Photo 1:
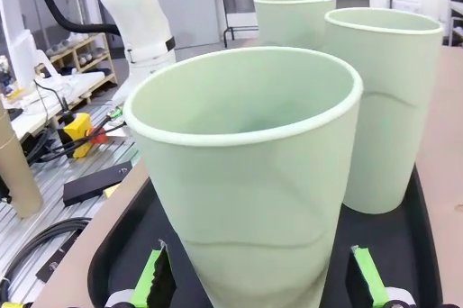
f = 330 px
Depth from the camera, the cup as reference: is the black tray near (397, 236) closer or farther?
farther

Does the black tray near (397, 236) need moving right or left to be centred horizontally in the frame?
left

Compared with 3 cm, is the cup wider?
yes

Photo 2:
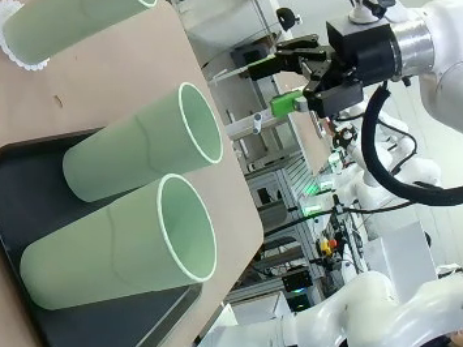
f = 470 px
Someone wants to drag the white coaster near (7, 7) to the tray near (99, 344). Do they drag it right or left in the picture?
right

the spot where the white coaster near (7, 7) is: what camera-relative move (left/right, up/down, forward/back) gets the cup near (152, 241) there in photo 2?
left: 17.9 cm, up: 24.1 cm, forward: 11.6 cm

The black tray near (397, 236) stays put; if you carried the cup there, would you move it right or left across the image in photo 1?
right

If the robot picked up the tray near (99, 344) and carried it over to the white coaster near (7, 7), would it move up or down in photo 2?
up

